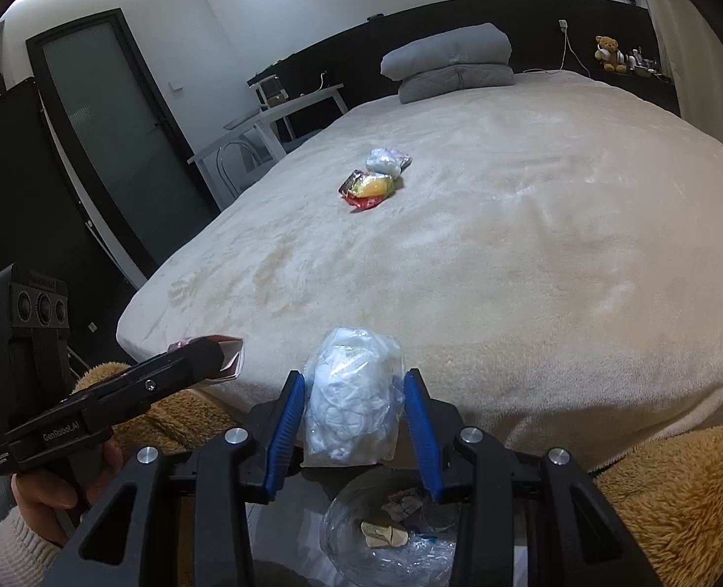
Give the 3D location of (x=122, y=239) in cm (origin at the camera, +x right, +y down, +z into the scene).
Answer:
(-117.5, -28.3, 113.3)

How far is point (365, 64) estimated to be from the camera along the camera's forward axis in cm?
158.4

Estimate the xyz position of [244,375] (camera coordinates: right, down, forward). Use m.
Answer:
(-0.125, 0.087, 0.299)

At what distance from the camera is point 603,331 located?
0.168 m

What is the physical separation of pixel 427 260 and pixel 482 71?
1.416 m

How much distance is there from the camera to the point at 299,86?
1.803 metres

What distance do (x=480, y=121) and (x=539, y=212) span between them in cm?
42.2

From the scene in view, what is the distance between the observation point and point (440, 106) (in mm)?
889

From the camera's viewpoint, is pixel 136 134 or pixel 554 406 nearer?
pixel 554 406

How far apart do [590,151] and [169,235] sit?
1.755 metres

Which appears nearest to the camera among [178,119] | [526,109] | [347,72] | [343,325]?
[343,325]

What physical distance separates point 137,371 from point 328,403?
8.9 centimetres

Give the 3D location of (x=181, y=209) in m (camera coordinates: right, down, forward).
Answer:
(-1.014, -0.487, 1.457)

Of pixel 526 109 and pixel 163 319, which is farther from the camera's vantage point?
pixel 526 109

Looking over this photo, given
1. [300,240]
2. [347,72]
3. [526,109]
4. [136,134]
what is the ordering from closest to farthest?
1. [300,240]
2. [526,109]
3. [136,134]
4. [347,72]

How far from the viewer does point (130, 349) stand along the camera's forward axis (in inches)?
17.54

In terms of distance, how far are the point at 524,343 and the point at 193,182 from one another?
6.096 ft

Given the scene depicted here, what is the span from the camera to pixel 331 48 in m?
1.545

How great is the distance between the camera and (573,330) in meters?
0.181

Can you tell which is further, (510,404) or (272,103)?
(272,103)

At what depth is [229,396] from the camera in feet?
1.089

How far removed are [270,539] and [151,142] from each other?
1864mm

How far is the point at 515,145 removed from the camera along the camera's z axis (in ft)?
1.342
